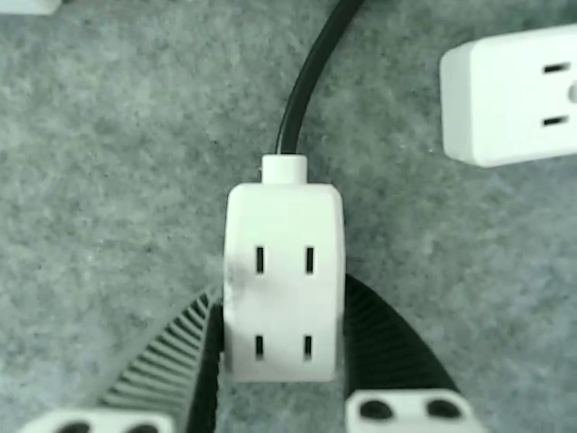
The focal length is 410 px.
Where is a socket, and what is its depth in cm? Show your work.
Pixel: (284, 234)
Opposite edges: (283, 155), (283, 382)
Apparent size = 382 - 155 = 227 px
Actual size ≈ 5.4 cm
Depth = focal length × actual size / apparent size = 410 × 5.4 / 227 = 9.8 cm
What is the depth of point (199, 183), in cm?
11.7
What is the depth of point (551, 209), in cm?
13.2
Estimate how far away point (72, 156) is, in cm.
11.1
